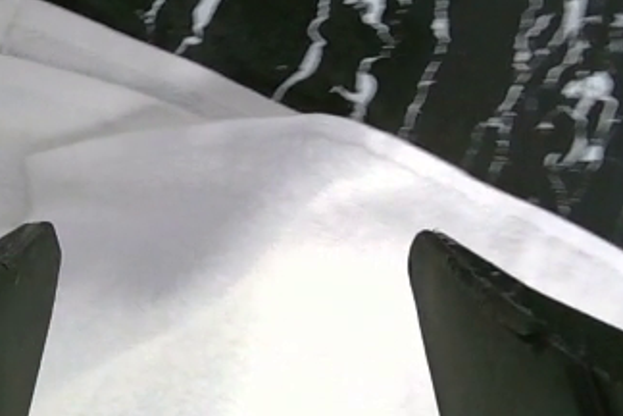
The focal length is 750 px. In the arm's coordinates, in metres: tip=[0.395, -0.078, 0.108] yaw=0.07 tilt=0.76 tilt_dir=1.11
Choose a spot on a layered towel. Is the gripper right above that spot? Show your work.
Layered towel: at (241, 378)
Where the gripper would land: (109, 156)
Error right in the picture ≈ 0.046 m
Error up in the picture ≈ -0.085 m
Picture right, in the arm's axes = (cos(yaw), sin(yaw)) = (cos(0.07), sin(0.07)) = (0.998, 0.070)
Picture up, in the arm's axes = (-sin(yaw), cos(yaw)) = (-0.070, 0.998)
Move = error right × picture right + error up × picture up = 0.046 × (0.998, 0.070) + (-0.085) × (-0.070, 0.998) = (0.052, -0.082) m
New position = tip + move = (0.395, -0.078) + (0.052, -0.082) = (0.447, -0.160) m
Distance to move = √(0.052² + (-0.082)²) = 0.097 m
Lined up (within 0.02 m)? 0.097 ≥ 0.02, so no
